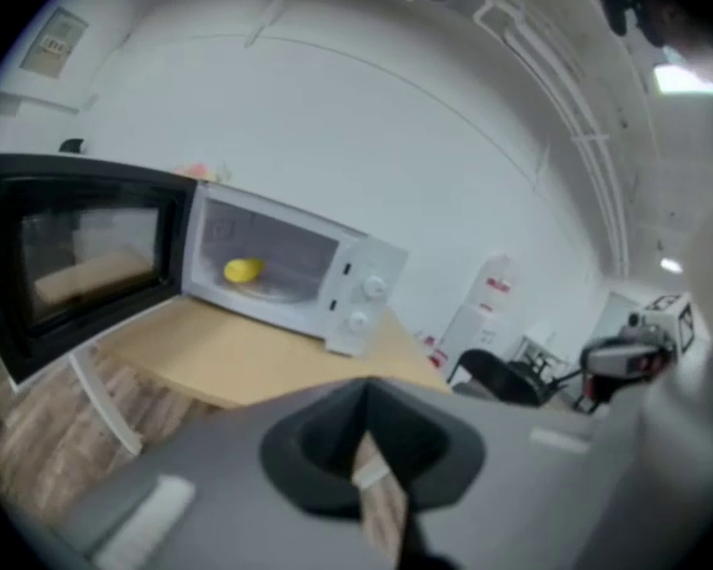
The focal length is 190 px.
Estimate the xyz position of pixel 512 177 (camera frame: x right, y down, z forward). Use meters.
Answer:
(1.308, -0.918, 1.160)

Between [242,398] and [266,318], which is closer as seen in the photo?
[242,398]

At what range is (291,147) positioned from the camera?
0.913 metres

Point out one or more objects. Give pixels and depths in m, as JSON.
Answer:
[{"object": "corn", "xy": [244, 271], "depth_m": 0.365}]

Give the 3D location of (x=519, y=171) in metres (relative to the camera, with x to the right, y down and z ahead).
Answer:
(1.413, -1.002, 1.149)

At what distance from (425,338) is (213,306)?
4.610 feet

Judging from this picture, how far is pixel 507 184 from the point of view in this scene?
117.4 cm

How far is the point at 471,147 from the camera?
3.438 feet

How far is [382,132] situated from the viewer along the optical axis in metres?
0.957

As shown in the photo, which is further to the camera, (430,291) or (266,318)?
(430,291)

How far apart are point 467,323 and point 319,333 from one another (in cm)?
135.1

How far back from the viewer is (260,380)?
253mm

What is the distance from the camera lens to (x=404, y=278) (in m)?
1.273

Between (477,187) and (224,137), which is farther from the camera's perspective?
(477,187)

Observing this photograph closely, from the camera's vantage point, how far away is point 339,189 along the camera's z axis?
103.4cm

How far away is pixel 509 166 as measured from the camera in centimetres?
112.7

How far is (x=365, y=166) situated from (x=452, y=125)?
2.455 feet

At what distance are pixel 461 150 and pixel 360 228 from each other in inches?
37.33
